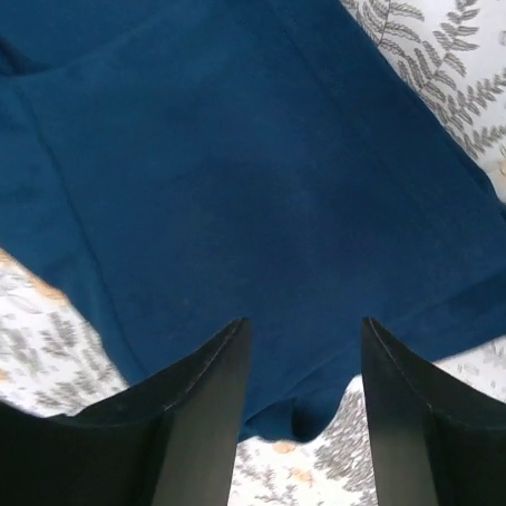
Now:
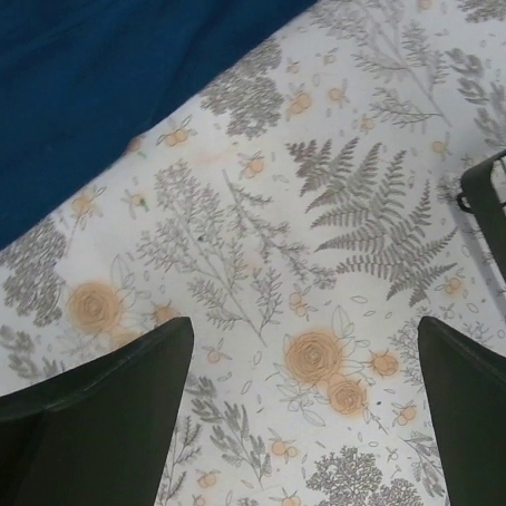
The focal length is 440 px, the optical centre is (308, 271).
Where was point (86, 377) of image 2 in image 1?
on the gripper
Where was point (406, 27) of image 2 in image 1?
out of view
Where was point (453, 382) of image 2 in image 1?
on the gripper
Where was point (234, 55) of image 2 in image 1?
out of view
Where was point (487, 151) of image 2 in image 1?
out of view
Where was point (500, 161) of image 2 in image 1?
out of view
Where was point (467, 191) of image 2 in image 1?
out of view
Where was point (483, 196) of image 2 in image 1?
out of view
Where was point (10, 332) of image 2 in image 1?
out of view
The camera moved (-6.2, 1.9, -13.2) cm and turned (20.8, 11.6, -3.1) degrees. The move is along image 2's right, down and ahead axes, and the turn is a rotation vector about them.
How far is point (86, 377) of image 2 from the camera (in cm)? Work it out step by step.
Match in image 1: it moves with the camera, so can't triangulate
Estimated depth: about 9.2 cm
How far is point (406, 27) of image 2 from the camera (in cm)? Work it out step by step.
Match in image 1: out of view, so can't triangulate
Estimated depth: about 32.8 cm
